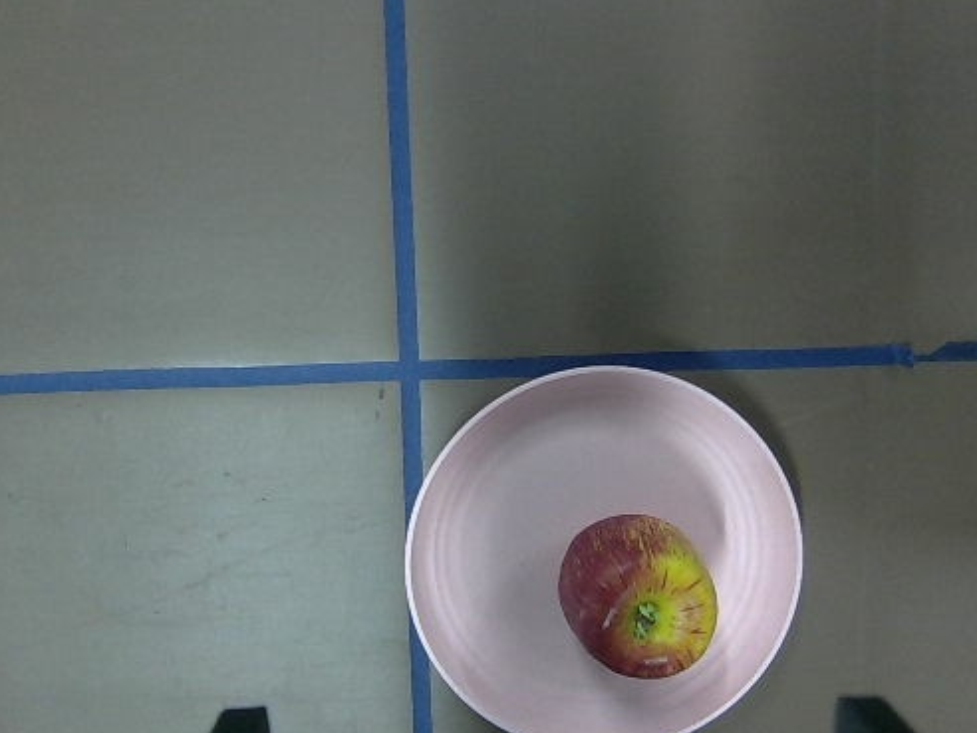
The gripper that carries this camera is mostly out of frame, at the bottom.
Is the bowl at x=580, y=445 located at the right of the gripper, in this picture?
Answer: Yes
Please report the left/right offset of the apple from the gripper. (Unit: centimeters)
Answer: Right: 5.9 cm
camera to the bowl distance pls
(Unit: centimeters)
Answer: 46.8 cm
